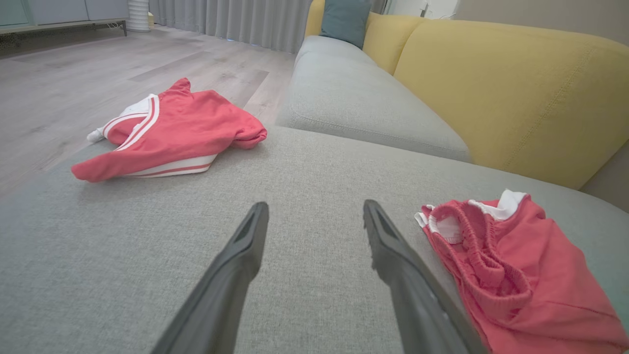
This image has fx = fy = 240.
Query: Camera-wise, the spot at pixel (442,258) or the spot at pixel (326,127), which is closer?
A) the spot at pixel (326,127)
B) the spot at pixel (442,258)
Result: B
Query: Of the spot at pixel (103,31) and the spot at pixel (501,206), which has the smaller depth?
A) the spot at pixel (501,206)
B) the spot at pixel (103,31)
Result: A
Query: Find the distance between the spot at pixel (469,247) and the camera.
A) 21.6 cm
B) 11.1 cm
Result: A
